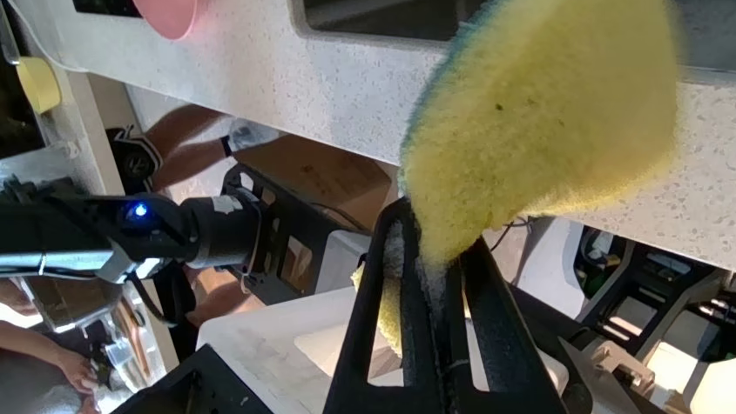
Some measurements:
So how far away from us is pixel <266, 64> in this picture (cm)? Round it.
Answer: 57
Let me know the depth of pixel <380, 105>. In cm, please. Round it.
Answer: 47
Along the viewing direction, how far away is pixel <70, 315> (cm)? Round it.
Answer: 132
